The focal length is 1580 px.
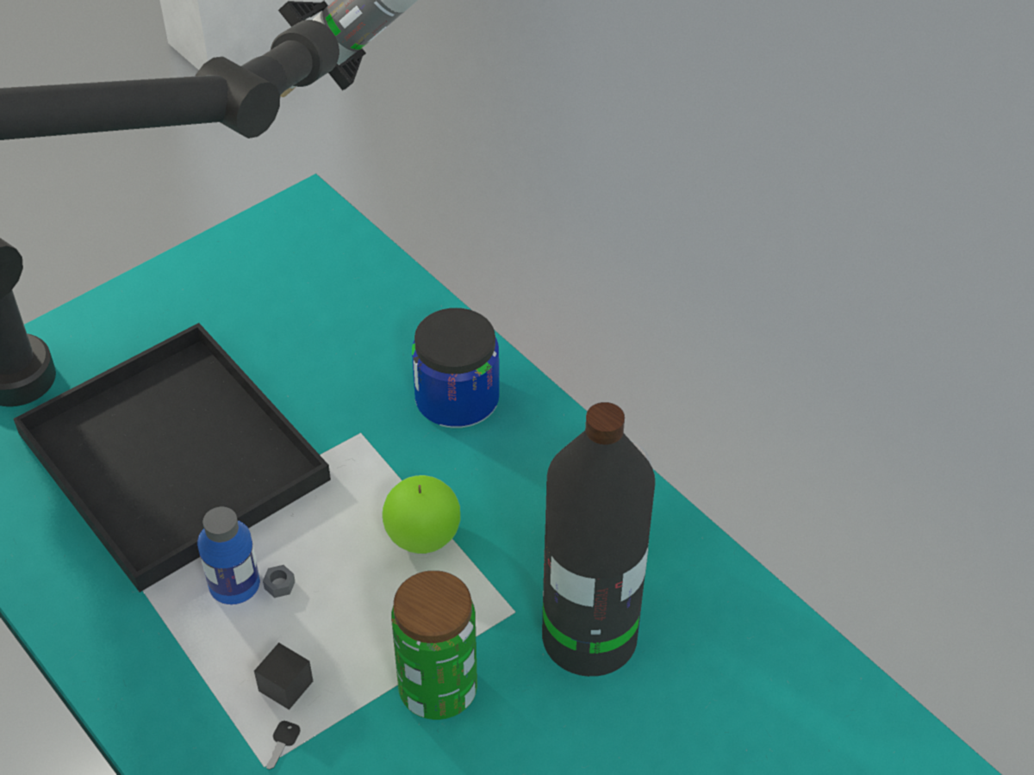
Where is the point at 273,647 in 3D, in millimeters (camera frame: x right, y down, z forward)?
(-222, 237, 1445)

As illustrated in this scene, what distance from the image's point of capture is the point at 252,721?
4.577 ft

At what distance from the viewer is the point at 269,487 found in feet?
5.125

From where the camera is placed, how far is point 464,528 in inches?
60.42

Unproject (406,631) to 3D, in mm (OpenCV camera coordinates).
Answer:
(-91, 201, 1302)

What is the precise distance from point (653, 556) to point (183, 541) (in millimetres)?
450

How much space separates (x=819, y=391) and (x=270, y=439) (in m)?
1.495

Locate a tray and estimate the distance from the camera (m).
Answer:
[170, 452], 1.591 m

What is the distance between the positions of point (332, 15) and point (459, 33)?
6.028 feet

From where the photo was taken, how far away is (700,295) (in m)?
3.025

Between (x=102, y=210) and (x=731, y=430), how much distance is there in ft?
4.387

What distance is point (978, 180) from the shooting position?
127.84 inches

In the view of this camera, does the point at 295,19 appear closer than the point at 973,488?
Yes

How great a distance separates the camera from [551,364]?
2.906 metres

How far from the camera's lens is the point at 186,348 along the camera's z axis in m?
1.685

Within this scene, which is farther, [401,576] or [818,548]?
[818,548]

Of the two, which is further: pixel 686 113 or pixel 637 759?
pixel 686 113

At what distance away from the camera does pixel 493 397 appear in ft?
5.277
